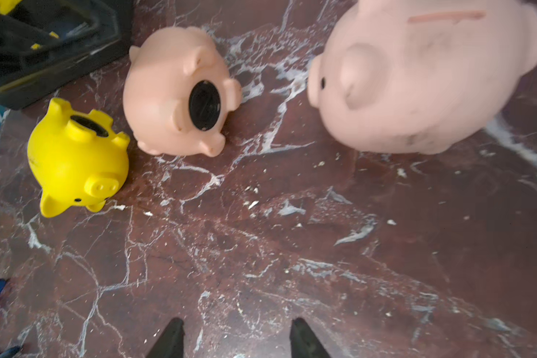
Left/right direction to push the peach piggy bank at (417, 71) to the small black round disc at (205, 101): left.
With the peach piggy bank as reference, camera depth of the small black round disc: farther.
